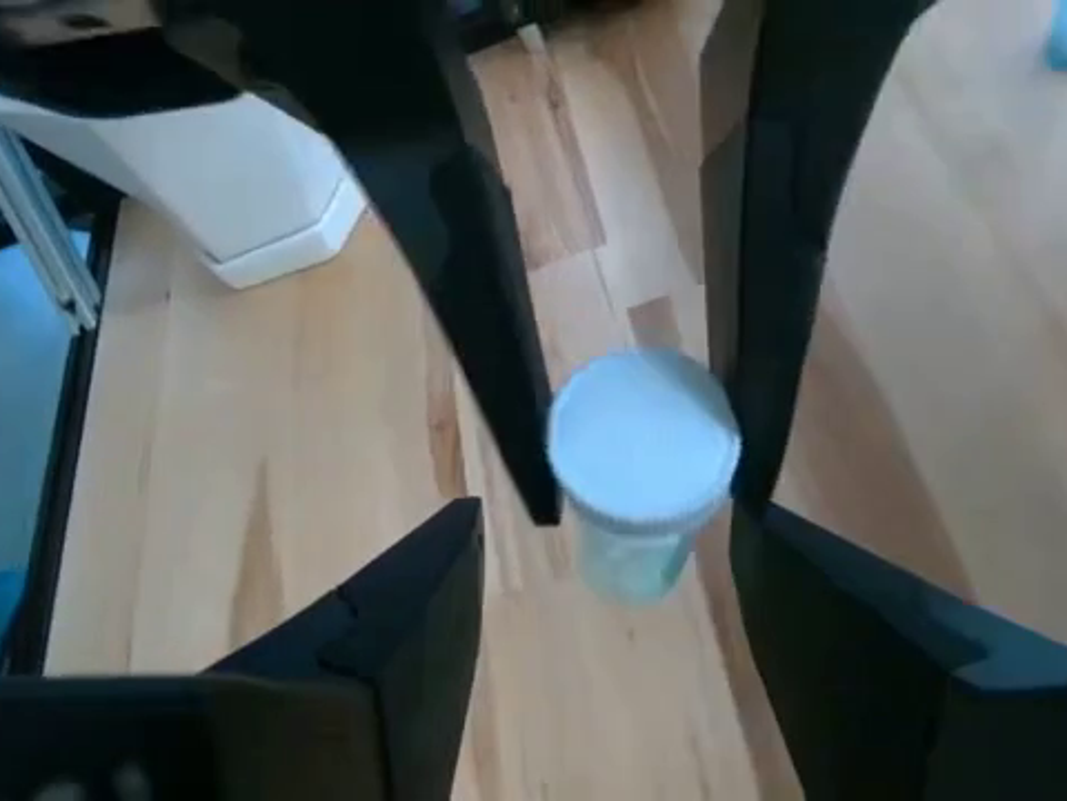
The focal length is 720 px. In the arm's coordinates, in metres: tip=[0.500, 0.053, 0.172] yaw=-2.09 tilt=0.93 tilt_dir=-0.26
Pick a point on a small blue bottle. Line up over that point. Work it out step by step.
Small blue bottle: pixel (1065, 45)
Where the gripper would land: (618, 523)
Gap right in the image ~ 0.174 m
Gap up in the image ~ 0.252 m
Image right, in the arm's axes = (cos(yaw), sin(yaw)) = (cos(-2.09), sin(-2.09)) = (-0.496, -0.868)
Image up, in the arm's axes = (-sin(yaw), cos(yaw)) = (0.868, -0.496)
Move = gap right * image right + gap up * image up = 0.174 * (-0.496, -0.868) + 0.252 * (0.868, -0.496) = (0.132, -0.276) m
New position = tip + move = (0.500, 0.053) + (0.132, -0.276) = (0.632, -0.223) m
Distance to move = sqrt(0.132**2 + (-0.276)**2) = 0.306 m
Already lined up (within 0.02 m)? 0.306 >= 0.02, so no
